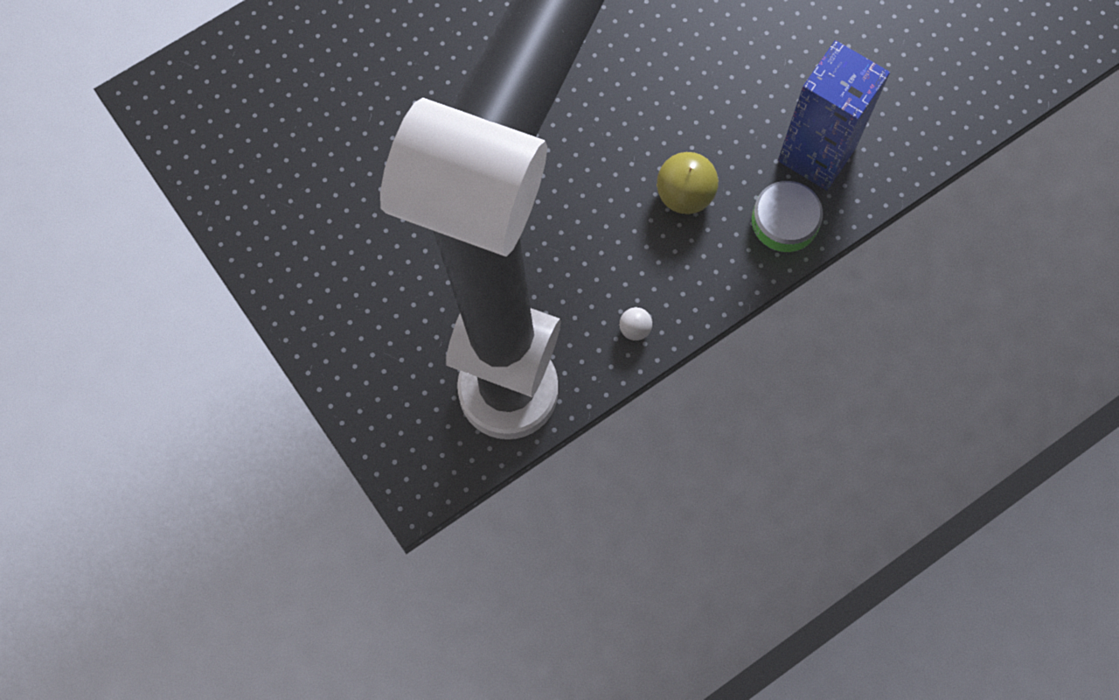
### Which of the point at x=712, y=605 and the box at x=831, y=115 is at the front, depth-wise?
box at x=831, y=115

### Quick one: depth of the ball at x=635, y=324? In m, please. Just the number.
1.81

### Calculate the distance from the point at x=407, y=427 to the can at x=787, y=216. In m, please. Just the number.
0.53

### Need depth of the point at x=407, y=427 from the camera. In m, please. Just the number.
1.81

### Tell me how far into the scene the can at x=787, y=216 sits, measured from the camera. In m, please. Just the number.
1.86

